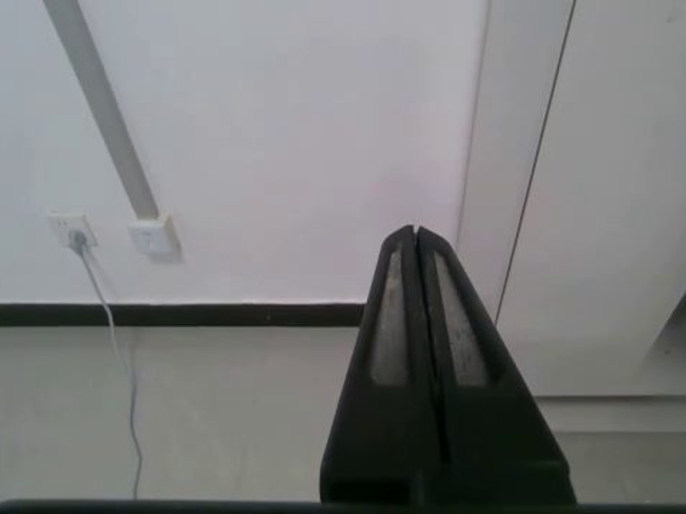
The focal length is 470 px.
What distance separates the surface at (639, 463) from the camera, in millimeters?
=> About 761 millimeters
quick check: the surface at (638, 119) or the surface at (330, 166) closer to cam?
=> The surface at (638, 119)
Would you say the surface at (683, 437) sits under 460 millimeters away from the camera? Reply YES or NO.
=> NO
Looking at this photo, what's the depth of the surface at (542, 172), in millimeters?
=> About 435 millimeters
is the surface at (242, 363) behind the surface at (126, 36) depth-wise
Reply YES or NO.
=> YES
